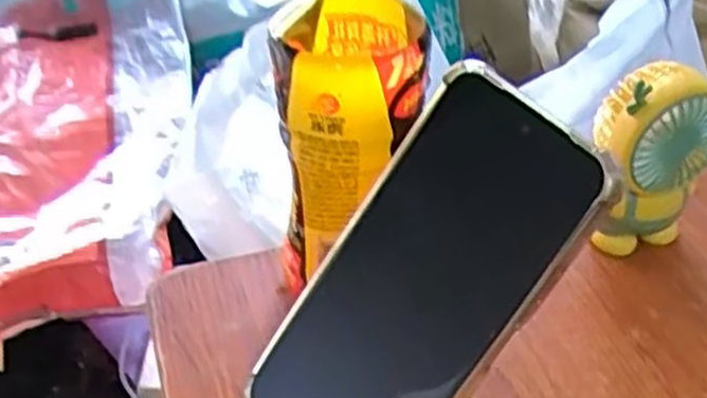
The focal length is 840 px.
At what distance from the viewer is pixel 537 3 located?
5.783 ft

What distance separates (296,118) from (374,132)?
0.04 metres

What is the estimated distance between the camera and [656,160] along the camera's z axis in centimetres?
43.2

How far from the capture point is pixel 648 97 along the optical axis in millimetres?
412

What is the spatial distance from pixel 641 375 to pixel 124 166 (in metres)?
0.57

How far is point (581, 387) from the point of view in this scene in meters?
0.40

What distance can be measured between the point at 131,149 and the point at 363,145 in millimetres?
533

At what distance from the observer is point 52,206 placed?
0.81 meters

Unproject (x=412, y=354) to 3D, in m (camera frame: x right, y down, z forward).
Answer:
(0.030, 0.079, 0.429)

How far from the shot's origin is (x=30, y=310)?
77.3 centimetres

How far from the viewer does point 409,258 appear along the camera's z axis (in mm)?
382

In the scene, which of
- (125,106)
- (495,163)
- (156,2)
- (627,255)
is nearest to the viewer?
(495,163)

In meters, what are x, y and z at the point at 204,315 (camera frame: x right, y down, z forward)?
(-0.077, 0.061, 0.444)

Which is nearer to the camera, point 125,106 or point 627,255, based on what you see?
point 627,255

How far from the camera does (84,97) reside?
931 millimetres

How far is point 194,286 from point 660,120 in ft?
0.85

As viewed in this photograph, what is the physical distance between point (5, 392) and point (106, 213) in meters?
0.20

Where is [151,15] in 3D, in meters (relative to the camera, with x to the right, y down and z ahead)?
(-0.230, -0.210, 0.988)

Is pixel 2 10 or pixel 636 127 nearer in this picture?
pixel 636 127

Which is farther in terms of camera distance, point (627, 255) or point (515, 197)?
point (627, 255)

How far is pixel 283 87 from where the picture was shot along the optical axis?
37.6 centimetres

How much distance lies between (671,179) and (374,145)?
0.18m

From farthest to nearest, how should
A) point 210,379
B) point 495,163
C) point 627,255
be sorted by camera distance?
point 627,255 → point 210,379 → point 495,163
